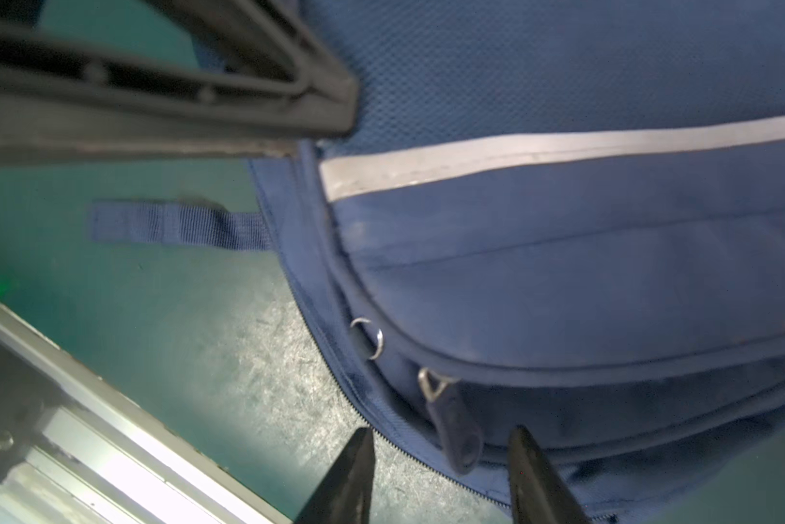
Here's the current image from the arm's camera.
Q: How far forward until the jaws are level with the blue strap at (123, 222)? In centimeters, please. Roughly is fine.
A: 15 centimeters
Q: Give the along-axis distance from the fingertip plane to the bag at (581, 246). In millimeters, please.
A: 24 millimeters
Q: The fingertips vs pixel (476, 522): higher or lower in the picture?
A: higher
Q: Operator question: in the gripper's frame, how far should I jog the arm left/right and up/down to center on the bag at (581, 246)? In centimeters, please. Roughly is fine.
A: right by 4 centimeters, up by 5 centimeters
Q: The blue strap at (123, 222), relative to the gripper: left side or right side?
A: left
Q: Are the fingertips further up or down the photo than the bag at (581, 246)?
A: down
